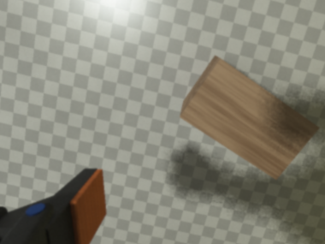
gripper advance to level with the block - 1.9 inches
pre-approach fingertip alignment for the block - Right by 0.7 inches, then up by 0.6 inches
